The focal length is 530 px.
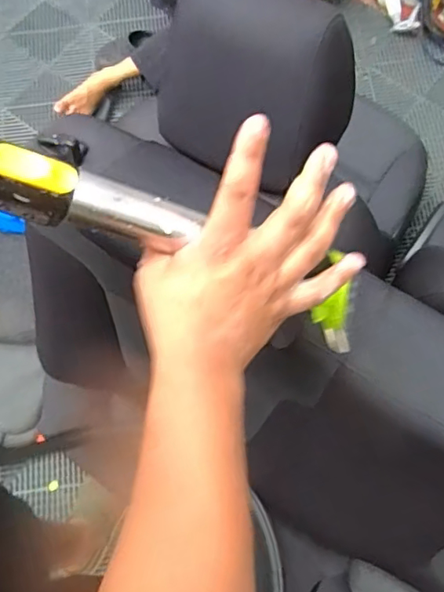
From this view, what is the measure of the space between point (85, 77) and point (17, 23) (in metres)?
0.286

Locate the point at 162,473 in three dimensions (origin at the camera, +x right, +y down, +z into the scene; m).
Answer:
(-0.038, 0.114, 0.342)

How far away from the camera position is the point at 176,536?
1.045 ft

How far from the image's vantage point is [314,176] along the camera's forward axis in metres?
0.365

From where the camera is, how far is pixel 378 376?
57.6 cm

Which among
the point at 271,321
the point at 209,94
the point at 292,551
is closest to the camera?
the point at 271,321

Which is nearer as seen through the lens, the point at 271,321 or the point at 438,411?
the point at 271,321

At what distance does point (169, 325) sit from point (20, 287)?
1134 mm

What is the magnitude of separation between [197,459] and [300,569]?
93.8 cm

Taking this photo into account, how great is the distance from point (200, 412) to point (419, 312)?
36.1 cm

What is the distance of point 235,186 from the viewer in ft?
1.169

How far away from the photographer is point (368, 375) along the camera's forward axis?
58.0 centimetres

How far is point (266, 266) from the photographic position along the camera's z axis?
14.64 inches

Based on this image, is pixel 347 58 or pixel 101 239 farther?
pixel 101 239

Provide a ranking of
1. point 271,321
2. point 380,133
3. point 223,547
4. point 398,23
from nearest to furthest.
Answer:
point 223,547 < point 271,321 < point 380,133 < point 398,23

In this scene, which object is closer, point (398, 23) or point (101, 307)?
point (101, 307)

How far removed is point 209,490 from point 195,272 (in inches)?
5.63

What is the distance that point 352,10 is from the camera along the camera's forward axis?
5.704ft

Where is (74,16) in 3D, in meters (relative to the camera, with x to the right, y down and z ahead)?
(-0.477, -0.906, 1.797)

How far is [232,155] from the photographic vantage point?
35.7 cm

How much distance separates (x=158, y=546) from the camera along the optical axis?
0.317m

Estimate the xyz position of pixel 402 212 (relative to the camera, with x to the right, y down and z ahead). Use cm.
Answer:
(44.1, -20.2, 127.8)

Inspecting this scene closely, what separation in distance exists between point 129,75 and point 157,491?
144.4 centimetres
